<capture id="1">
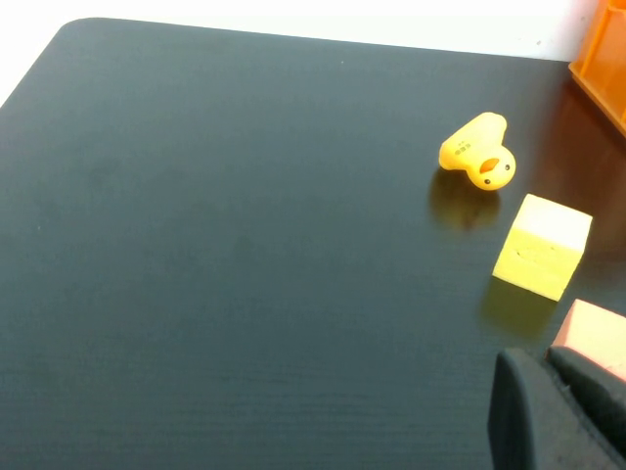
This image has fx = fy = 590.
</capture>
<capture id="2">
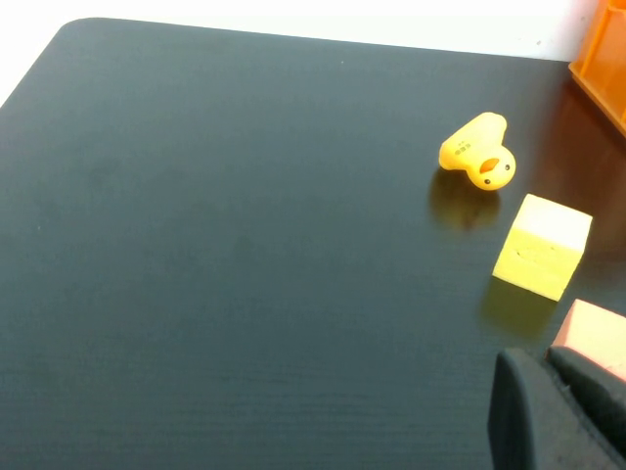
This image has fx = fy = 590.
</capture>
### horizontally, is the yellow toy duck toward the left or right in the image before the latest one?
right

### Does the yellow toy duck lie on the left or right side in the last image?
right

